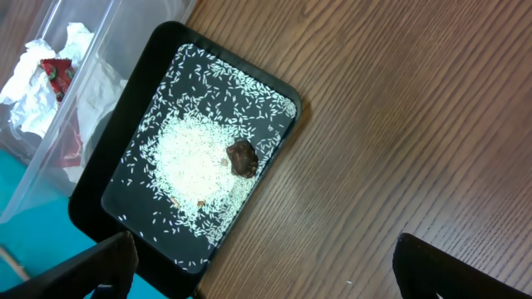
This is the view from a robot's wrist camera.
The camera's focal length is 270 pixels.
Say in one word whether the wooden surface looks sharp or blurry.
Sharp
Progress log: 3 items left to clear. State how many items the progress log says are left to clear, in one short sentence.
There are 3 items left to clear.
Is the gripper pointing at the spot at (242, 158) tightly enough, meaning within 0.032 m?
No
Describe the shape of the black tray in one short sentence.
It is a rectangle with rounded corners.
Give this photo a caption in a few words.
White grains scattered on a black tray
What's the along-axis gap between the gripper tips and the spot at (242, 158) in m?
0.199 m
